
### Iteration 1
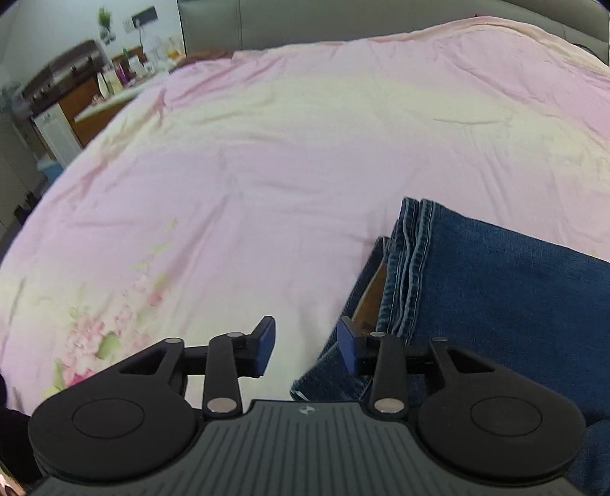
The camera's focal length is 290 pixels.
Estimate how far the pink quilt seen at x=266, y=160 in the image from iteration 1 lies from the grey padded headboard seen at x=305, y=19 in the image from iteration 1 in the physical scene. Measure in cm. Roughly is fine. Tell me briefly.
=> The distance is about 76 cm.
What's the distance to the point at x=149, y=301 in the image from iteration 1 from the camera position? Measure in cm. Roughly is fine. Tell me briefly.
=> About 27 cm.

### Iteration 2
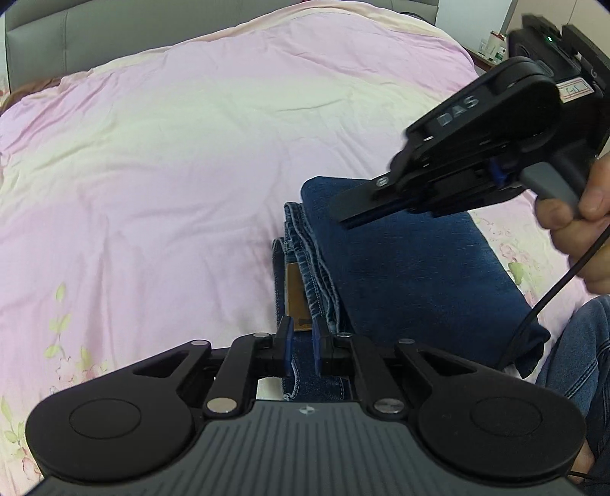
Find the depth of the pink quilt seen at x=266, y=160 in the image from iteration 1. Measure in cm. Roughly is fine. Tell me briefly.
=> Somewhere near 38 cm.
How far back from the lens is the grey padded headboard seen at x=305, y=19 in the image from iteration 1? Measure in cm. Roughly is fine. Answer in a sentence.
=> The grey padded headboard seen at x=305, y=19 in the image from iteration 1 sits about 73 cm away.
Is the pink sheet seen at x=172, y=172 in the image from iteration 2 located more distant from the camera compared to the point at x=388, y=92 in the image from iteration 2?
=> no
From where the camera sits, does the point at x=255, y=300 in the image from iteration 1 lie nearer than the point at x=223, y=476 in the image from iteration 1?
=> no
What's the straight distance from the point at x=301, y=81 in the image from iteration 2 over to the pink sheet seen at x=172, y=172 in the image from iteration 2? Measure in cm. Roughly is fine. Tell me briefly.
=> 36 cm or so.
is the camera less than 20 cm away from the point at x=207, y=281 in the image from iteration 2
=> no
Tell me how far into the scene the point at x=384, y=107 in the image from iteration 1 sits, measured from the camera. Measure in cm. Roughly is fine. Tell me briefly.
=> I'd estimate 43 cm.
